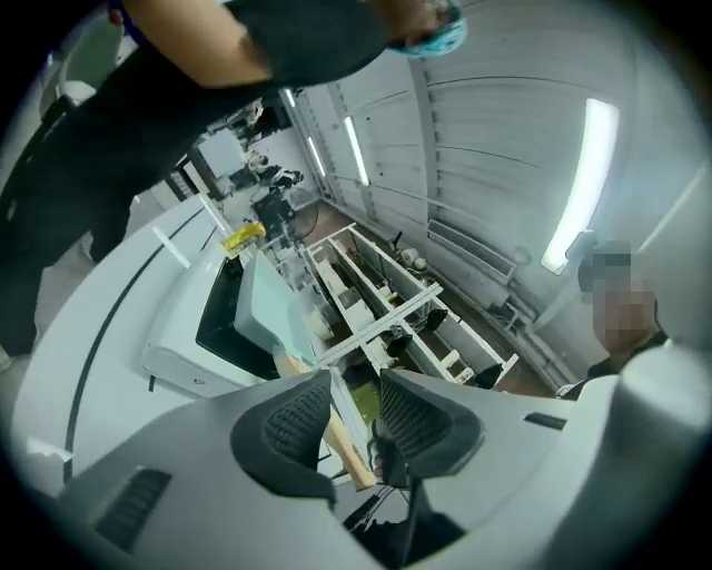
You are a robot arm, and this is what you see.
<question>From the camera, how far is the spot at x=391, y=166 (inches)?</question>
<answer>Approximately 98.9 in</answer>
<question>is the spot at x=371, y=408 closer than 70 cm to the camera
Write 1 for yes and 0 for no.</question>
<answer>0</answer>
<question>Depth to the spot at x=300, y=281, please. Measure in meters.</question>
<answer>Approximately 2.318 m</answer>
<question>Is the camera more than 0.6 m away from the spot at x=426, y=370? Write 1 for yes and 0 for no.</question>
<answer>1</answer>
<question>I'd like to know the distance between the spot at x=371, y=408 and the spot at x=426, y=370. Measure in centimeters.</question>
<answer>Approximately 64.7 cm</answer>
